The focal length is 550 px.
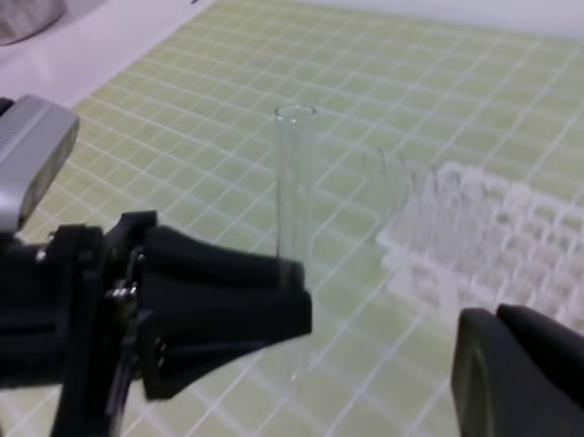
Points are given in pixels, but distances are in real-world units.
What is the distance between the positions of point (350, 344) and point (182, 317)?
260 mm

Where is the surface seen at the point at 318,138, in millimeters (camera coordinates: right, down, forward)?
(32, -97, 677)

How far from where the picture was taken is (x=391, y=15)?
0.830m

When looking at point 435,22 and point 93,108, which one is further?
point 93,108

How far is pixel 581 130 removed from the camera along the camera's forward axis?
57.5cm

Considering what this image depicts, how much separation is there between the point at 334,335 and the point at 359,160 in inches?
9.02

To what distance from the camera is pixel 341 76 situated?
757 mm

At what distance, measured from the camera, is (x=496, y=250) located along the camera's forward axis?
42.1 centimetres

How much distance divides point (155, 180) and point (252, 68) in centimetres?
24.7

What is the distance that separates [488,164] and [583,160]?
0.085 meters

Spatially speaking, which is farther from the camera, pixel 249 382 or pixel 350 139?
pixel 350 139

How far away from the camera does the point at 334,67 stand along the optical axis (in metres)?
0.779

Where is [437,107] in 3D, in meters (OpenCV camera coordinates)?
(0.169, -0.130, 0.658)

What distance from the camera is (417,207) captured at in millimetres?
468

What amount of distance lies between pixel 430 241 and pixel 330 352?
12.5 cm

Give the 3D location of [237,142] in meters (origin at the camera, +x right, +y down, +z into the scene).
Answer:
(-0.071, -0.098, 0.716)

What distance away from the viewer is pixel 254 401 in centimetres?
45.2

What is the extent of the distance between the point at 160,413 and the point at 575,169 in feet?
1.450

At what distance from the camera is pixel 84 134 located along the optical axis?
0.834 metres

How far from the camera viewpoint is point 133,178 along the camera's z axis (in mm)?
722

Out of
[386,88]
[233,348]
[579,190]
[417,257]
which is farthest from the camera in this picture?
[386,88]

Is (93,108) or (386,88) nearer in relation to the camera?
(386,88)

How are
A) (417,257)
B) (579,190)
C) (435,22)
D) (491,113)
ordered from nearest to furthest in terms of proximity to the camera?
1. (417,257)
2. (579,190)
3. (491,113)
4. (435,22)
